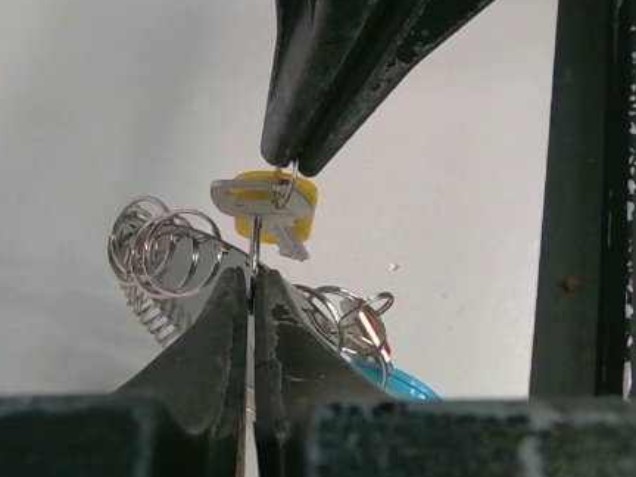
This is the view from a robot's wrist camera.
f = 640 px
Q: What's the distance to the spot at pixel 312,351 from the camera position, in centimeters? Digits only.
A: 9.7
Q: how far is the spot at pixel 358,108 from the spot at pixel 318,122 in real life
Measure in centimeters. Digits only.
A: 0.9
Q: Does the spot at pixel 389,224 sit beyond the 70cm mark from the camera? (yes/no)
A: no
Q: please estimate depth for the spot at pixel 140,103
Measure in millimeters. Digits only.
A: 367
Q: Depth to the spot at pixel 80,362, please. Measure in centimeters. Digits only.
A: 31.3
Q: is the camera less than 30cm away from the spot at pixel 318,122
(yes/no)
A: yes
